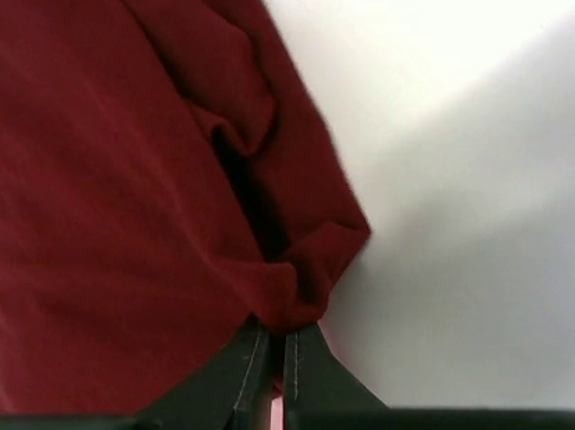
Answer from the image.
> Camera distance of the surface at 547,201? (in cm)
11 cm
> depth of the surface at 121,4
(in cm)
17 cm
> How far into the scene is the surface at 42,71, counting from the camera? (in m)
0.19 m
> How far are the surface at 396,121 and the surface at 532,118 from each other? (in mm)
33 mm
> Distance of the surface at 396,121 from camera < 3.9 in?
no
